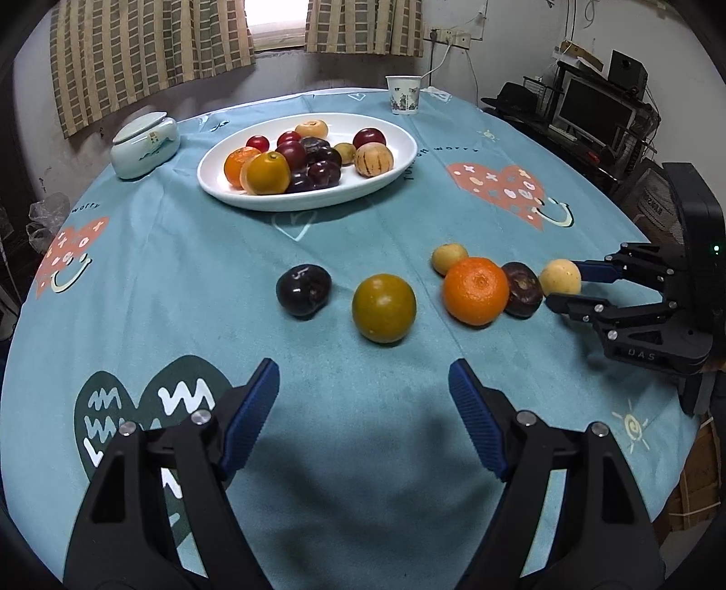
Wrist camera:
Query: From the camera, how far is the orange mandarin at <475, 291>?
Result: 161 millimetres, roughly.
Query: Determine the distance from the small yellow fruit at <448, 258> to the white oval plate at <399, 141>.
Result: Roughly 198 millimetres.
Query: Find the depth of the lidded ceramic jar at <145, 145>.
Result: 289 millimetres or so.
